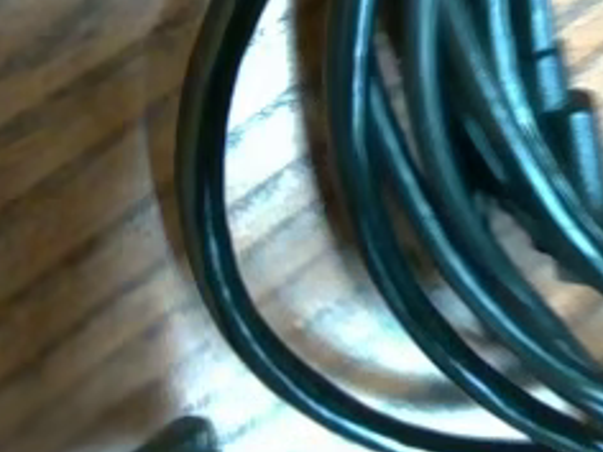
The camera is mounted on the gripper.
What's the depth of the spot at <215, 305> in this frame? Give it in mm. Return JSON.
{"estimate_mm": 102}
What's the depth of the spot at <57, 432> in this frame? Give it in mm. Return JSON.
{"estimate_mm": 106}
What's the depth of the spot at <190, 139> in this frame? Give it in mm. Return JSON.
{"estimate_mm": 96}
